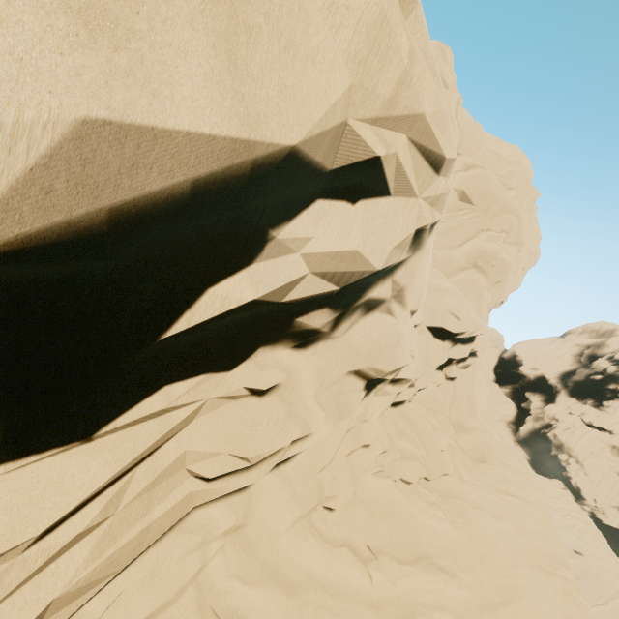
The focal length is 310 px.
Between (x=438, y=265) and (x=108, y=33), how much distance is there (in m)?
18.1

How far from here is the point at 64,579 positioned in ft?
11.5

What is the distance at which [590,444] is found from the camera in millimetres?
59844

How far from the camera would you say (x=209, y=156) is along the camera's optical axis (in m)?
1.91

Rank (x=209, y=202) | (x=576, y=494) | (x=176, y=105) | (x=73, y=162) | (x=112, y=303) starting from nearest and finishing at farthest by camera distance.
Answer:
1. (x=73, y=162)
2. (x=176, y=105)
3. (x=209, y=202)
4. (x=112, y=303)
5. (x=576, y=494)

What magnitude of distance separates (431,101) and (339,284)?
267cm

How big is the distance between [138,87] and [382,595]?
13842mm

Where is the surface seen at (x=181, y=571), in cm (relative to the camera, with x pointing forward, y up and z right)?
(575, -486, -238)

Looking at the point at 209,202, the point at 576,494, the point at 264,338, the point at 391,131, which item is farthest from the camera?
the point at 576,494

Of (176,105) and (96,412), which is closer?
(176,105)

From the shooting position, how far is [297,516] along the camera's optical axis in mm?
8609

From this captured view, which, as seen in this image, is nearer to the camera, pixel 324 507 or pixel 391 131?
pixel 391 131

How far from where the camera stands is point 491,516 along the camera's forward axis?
595 inches

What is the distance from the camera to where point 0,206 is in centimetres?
125

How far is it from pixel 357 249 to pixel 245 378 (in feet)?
9.09

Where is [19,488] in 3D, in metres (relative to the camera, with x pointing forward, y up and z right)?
(2.92, -1.69, -2.73)

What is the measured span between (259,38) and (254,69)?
0.22 meters

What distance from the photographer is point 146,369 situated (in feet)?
12.1

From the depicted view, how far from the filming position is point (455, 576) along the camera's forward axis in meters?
11.0

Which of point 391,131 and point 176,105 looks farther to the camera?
point 391,131

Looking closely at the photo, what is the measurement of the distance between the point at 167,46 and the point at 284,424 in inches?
211

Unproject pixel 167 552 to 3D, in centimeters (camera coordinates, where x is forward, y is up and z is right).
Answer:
(555, -437, -254)

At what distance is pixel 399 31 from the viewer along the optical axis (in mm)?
3271
